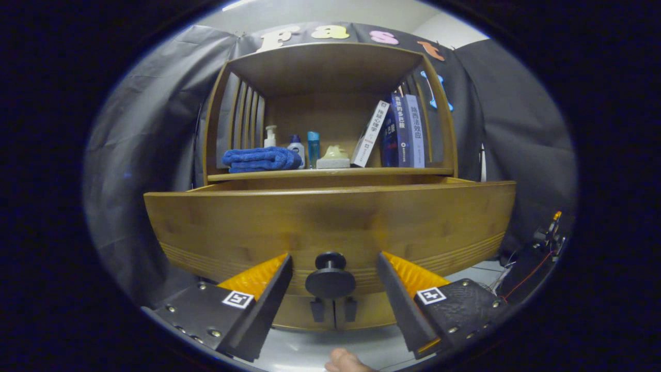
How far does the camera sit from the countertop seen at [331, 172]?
Approx. 29.3 centimeters
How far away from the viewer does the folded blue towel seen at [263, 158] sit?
Approx. 34.2 centimeters
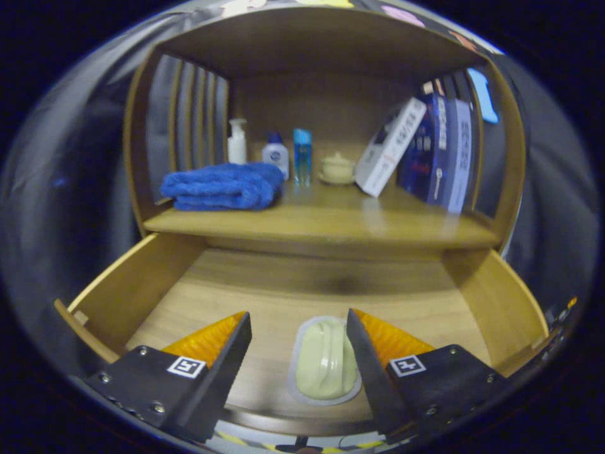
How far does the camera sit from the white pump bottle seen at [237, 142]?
Approx. 43.3 centimeters
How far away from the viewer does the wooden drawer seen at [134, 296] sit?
Approx. 18.1 centimeters
